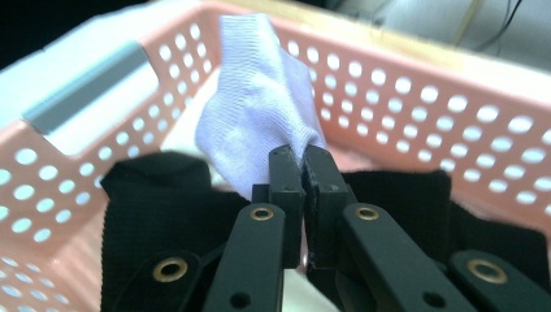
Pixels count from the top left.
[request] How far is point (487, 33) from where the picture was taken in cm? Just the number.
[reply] 129.7
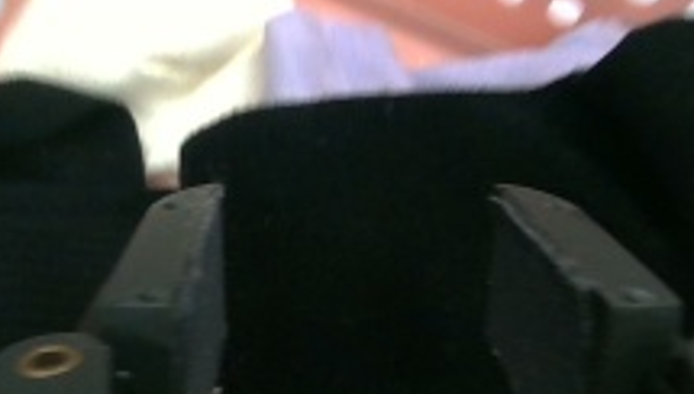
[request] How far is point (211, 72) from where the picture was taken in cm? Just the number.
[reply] 18.6
